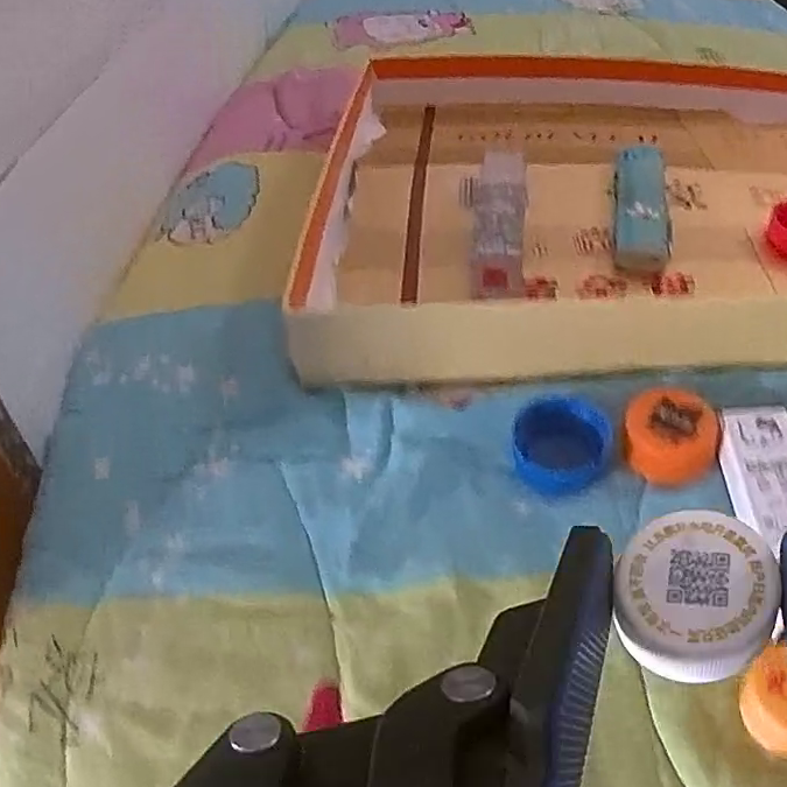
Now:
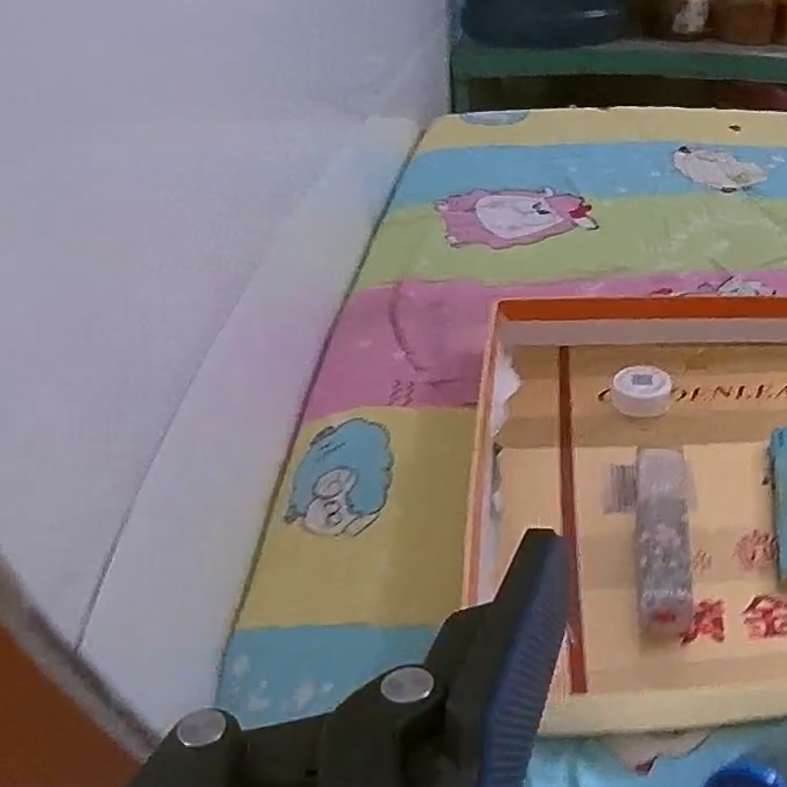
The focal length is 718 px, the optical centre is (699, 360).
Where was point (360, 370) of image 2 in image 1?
[239, 131]
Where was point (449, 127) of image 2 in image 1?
out of view
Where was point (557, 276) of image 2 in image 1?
hidden
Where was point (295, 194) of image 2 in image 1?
out of view
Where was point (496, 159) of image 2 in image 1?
out of view
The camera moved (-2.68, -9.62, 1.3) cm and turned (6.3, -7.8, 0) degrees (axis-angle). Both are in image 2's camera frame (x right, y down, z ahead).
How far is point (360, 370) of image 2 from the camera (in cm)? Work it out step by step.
In image 1: (239, 131)
Lens distortion: too large to triangulate
Depth by eye ≈ 36.2 cm
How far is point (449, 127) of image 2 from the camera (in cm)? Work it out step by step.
In image 1: out of view, so can't triangulate
Depth by eye ≈ 68.8 cm
